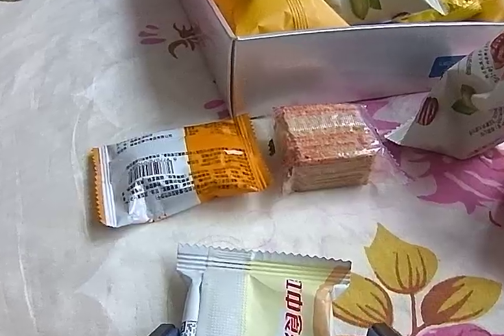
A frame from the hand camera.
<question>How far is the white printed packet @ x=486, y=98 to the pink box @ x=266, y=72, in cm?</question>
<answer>About 9.8 cm</answer>
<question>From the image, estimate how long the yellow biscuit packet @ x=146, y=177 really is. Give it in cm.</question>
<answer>About 7.4 cm</answer>
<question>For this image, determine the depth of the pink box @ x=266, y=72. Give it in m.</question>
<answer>About 0.214 m</answer>
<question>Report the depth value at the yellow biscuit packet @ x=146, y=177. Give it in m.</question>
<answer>About 0.193 m</answer>
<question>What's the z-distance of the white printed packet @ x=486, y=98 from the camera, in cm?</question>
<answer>About 18.8 cm</answer>
